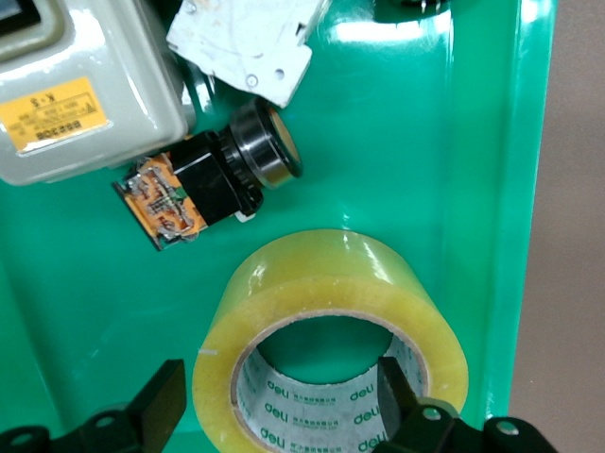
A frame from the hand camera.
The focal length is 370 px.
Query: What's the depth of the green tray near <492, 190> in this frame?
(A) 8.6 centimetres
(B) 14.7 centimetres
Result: B
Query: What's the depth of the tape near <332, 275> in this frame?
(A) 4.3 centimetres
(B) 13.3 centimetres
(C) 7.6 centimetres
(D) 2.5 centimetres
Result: B
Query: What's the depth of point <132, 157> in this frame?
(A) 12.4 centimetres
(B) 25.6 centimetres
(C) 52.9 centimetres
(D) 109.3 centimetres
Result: A
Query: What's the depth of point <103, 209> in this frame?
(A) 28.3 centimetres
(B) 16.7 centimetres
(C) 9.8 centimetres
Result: B
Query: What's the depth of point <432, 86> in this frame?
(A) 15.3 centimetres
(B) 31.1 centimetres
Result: A
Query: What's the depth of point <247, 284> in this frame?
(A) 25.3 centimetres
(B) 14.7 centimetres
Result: B
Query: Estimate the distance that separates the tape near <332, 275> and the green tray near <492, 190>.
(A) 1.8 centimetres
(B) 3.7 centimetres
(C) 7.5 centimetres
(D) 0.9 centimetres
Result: C
